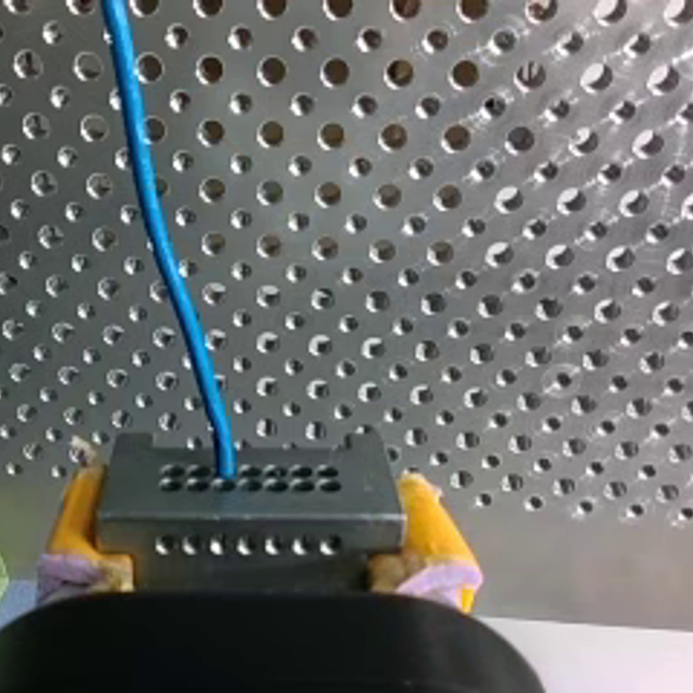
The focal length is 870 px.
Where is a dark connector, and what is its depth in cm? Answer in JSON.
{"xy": [243, 500], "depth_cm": 11.6}
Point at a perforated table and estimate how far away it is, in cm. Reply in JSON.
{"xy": [561, 290], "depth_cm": 30.3}
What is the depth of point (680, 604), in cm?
37.1
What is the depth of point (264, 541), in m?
0.114
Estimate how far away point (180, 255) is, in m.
0.311
